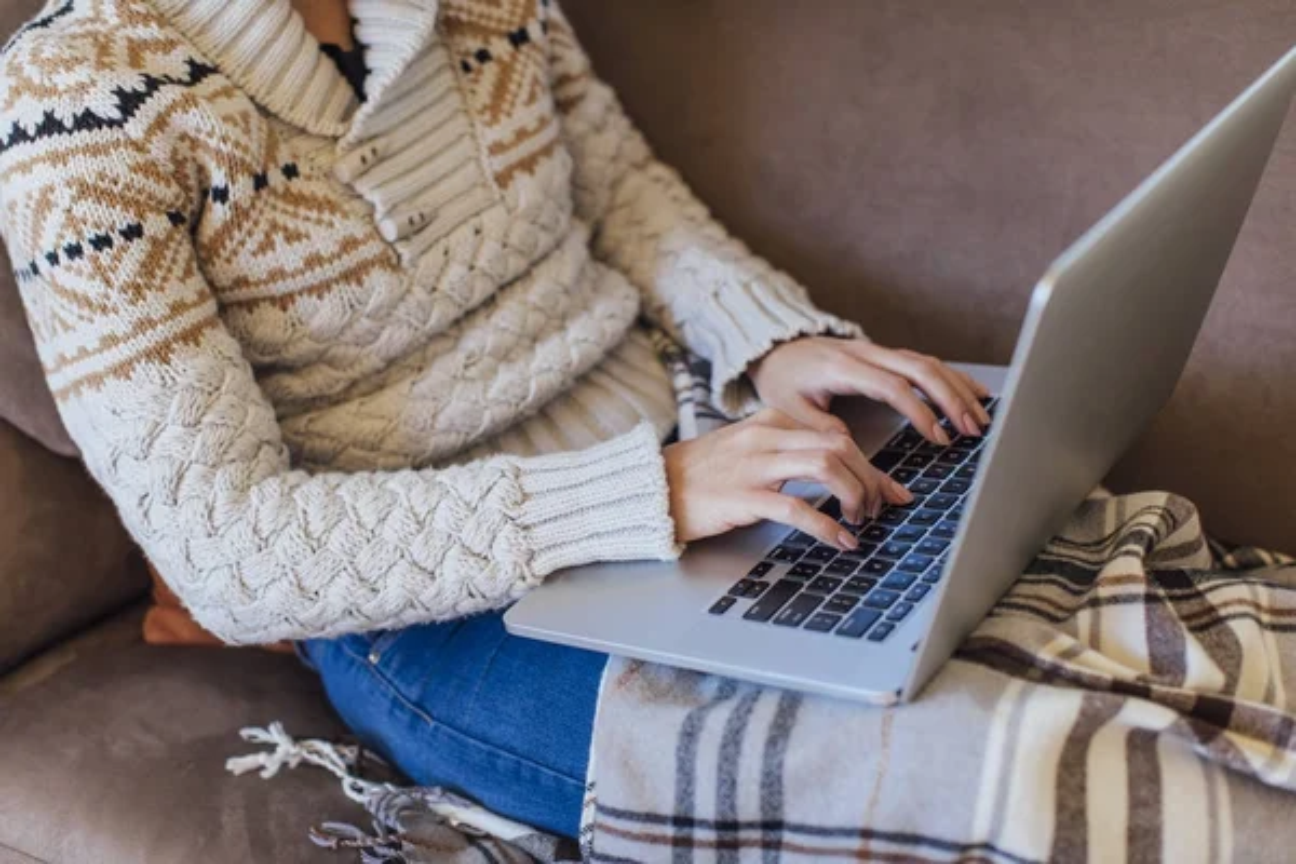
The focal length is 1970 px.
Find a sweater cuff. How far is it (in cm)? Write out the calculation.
Location: (759, 333)
Endpoints: (711, 372), (806, 297)
Apparent span = √((806 - 711)² + (372 - 297)²) = 121 px
True span ≈ 8.9 cm
Depth = focal length × true span / apparent span = 1970 × 8.9 / 121 = 144.9 cm
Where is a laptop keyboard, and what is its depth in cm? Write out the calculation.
Location: (880, 554)
Endpoints: (774, 625), (996, 407)
Apparent span = √((996 - 774)² + (625 - 407)²) = 311 px
True span ≈ 18.6 cm
Depth = focal length × true span / apparent span = 1970 × 18.6 / 311 = 117.8 cm
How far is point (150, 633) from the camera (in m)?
1.465
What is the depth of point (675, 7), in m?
1.586
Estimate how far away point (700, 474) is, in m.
1.222
